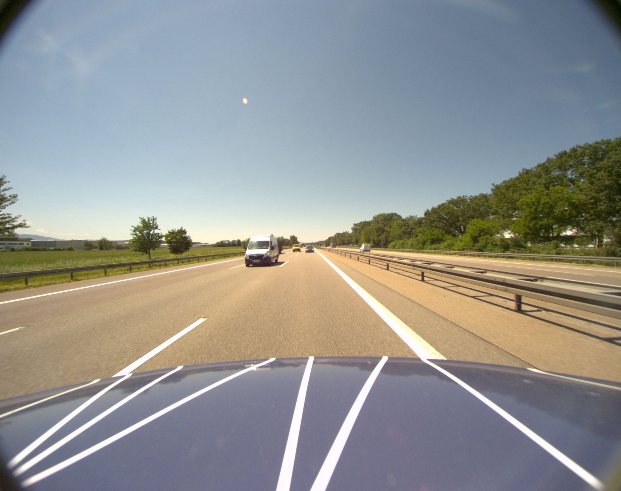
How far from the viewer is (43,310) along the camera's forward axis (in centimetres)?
659

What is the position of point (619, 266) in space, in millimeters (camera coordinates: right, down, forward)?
(24082, 1475, 17035)

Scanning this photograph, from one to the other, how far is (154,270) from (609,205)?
37625 millimetres

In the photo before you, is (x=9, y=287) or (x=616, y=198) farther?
(x=616, y=198)

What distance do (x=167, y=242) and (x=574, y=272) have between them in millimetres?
41186

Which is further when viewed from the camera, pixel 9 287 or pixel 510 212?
pixel 510 212

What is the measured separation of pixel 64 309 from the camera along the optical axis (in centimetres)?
656

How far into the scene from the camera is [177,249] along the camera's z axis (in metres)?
32.2

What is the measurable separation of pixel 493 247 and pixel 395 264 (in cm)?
2883

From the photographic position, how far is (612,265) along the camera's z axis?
1753 cm

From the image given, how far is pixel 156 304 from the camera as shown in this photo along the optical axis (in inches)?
266

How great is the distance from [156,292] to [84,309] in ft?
7.66

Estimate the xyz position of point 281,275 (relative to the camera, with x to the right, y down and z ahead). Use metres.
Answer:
(-1.68, 1.54, 12.20)

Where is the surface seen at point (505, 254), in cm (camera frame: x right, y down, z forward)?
(2225, 68, 2501)

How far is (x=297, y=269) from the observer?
593 inches

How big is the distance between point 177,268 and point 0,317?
43.3ft

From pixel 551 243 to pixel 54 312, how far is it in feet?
138

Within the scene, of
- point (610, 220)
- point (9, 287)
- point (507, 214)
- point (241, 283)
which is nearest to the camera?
point (241, 283)

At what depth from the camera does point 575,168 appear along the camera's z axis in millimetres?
30690

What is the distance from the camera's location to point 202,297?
746 cm

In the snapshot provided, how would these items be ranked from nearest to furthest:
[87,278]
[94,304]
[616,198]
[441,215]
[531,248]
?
1. [94,304]
2. [87,278]
3. [616,198]
4. [531,248]
5. [441,215]

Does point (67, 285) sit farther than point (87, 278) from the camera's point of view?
No

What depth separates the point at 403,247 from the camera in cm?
5445
